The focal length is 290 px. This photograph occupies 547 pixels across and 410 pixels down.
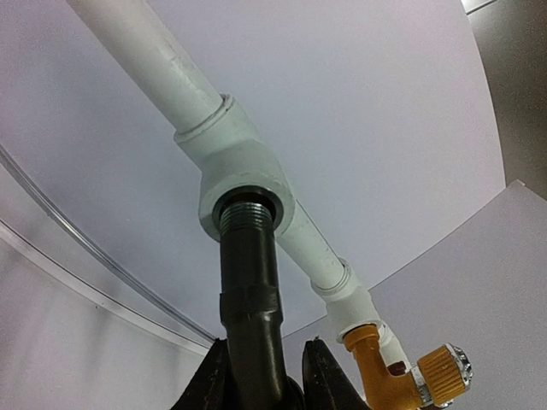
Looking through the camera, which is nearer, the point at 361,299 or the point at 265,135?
the point at 361,299

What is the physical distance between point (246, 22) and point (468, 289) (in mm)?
730

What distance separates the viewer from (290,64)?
43.7 centimetres

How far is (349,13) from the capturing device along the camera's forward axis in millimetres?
405

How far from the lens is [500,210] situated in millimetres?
644

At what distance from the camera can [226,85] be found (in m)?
0.438

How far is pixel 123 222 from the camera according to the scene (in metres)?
0.525

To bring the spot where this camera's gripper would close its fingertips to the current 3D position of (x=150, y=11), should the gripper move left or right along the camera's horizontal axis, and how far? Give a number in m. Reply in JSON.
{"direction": "left", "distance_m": 0.051}

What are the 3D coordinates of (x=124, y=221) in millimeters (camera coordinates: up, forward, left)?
(-31, 526, 277)

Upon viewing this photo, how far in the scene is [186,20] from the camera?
1.230 feet

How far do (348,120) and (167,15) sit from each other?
0.353m

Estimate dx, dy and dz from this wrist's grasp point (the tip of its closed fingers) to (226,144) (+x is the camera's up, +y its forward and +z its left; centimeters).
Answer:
(7.8, 3.4, 2.1)

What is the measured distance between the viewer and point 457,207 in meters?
0.660

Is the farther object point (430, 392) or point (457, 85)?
point (457, 85)

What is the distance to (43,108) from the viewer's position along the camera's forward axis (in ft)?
1.275

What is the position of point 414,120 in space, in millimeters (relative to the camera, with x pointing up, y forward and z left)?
(169, 521, -292)

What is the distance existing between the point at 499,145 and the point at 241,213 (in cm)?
80.7

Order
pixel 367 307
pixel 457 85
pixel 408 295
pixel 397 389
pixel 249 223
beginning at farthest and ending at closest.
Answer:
pixel 408 295
pixel 457 85
pixel 367 307
pixel 397 389
pixel 249 223

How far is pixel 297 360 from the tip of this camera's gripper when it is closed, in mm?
741

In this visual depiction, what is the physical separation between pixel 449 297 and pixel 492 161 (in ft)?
1.214

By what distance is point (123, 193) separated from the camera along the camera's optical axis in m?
0.497

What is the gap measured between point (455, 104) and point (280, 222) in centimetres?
60.9

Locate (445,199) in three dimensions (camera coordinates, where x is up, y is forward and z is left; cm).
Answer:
(1.5, 63.8, -44.1)

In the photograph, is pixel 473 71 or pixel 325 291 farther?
pixel 473 71

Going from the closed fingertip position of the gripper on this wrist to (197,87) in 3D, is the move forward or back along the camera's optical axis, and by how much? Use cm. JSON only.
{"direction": "forward", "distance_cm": 2.7}

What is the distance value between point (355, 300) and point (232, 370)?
0.549 feet

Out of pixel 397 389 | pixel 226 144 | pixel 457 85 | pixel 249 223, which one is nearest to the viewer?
pixel 249 223
